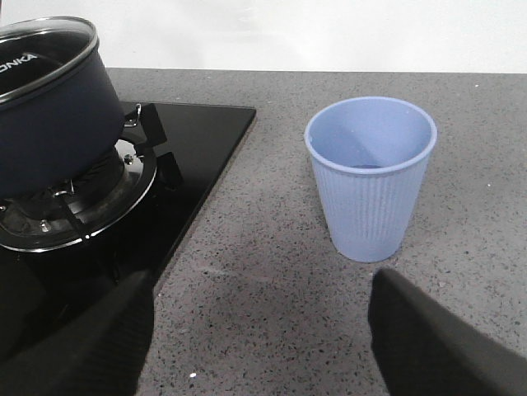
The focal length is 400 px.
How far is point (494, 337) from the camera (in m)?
0.264
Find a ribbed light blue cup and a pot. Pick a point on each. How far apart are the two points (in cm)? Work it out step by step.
Ribbed light blue cup: at (370, 143), depth ≈ 31.1 cm
Pot: at (61, 111), depth ≈ 31.5 cm
Difference across the image ≈ 24.1 cm
Depth difference = 31.5 - 31.1 = 0.4 cm
Total distance = sqrt(difference across the image^2 + depth difference^2) = sqrt(24.1^2 + 0.4^2) = 24.1 cm
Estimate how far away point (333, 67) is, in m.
0.551
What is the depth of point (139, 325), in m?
0.101
